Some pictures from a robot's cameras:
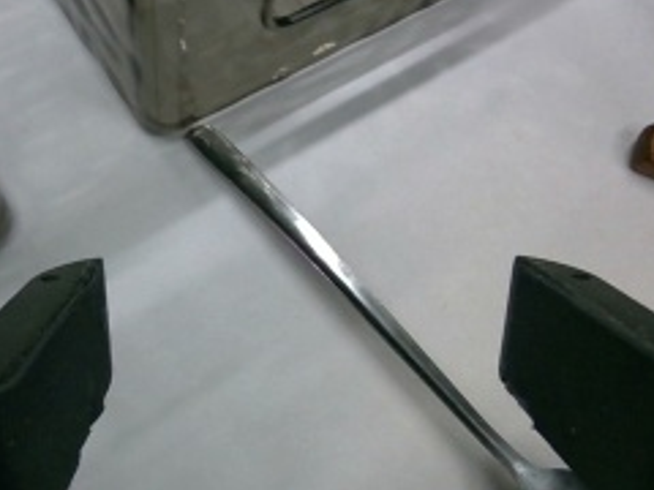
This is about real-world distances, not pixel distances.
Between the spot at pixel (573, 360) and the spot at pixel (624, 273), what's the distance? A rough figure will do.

about 125 mm

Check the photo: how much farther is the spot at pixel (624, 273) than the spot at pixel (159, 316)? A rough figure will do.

about 39 mm

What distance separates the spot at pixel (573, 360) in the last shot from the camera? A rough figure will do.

about 88 mm

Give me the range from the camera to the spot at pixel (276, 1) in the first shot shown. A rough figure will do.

about 150 mm

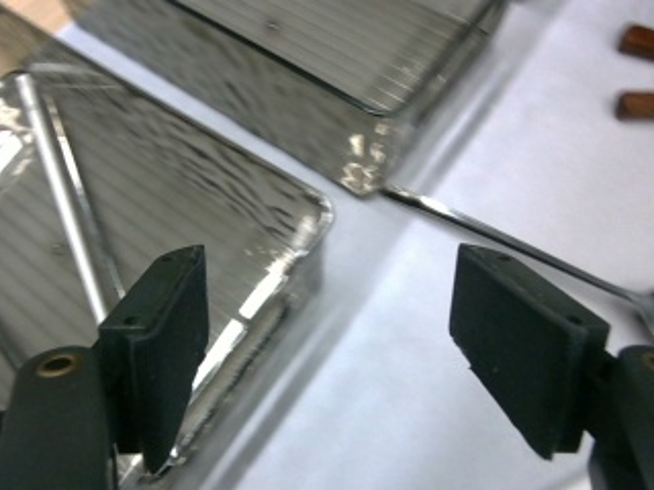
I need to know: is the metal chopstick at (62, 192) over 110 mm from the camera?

yes

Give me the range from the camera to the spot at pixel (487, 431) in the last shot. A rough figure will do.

about 209 mm

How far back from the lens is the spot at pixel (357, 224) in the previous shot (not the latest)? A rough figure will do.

about 183 mm

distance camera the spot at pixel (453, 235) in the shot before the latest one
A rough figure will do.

about 189 mm

